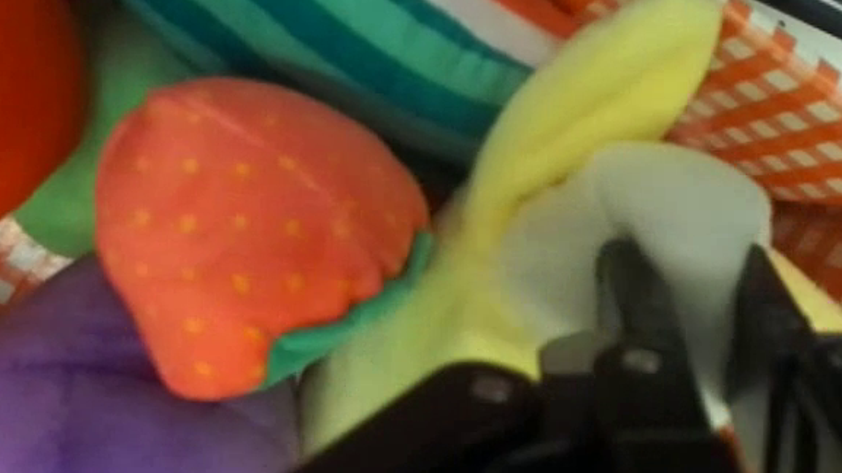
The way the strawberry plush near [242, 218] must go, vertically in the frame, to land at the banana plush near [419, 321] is down.
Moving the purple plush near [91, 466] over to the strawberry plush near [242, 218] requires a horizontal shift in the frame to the right.
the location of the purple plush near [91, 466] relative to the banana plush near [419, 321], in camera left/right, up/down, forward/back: 52 millimetres left, 22 millimetres down and 11 millimetres back
